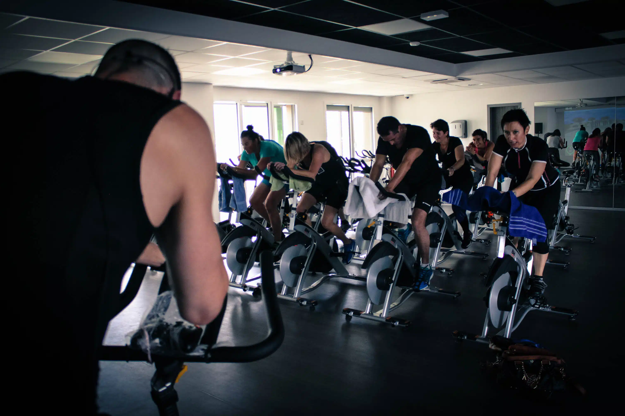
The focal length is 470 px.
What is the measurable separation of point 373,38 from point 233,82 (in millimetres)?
3596

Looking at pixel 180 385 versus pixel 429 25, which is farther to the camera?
pixel 429 25

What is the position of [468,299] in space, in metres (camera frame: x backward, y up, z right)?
(-3.95, -0.77, 1.31)

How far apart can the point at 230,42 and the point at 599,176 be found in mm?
7450

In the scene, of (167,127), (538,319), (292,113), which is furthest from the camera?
(292,113)

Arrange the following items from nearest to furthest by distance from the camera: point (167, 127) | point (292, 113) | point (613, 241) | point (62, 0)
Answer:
point (167, 127) < point (62, 0) < point (613, 241) < point (292, 113)

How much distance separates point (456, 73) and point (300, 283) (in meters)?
7.18

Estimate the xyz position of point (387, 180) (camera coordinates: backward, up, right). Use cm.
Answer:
(-648, 37, 104)

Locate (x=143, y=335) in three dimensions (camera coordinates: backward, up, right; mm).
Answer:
(-746, -202, -268)

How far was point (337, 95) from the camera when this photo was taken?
12680 millimetres

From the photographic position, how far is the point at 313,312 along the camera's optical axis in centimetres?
380

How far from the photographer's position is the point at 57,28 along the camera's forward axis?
4672 millimetres

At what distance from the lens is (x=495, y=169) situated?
3.34 metres

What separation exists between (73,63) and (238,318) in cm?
490

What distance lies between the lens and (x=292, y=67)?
6.38 meters

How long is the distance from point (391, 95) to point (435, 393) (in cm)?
1205

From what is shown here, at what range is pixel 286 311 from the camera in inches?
151

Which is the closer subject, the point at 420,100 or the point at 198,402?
the point at 198,402

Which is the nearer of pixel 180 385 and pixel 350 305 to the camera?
pixel 180 385

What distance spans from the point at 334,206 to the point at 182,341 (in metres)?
3.88

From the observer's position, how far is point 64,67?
6.82 m

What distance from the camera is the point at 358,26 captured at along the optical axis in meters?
6.14

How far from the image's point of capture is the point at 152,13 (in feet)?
16.2
